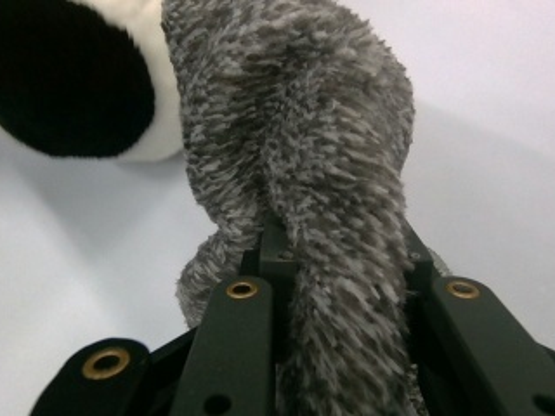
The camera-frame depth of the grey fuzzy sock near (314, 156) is 0.083 m.
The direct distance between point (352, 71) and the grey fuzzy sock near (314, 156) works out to 0.021 m.
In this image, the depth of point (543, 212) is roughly 0.144 m.
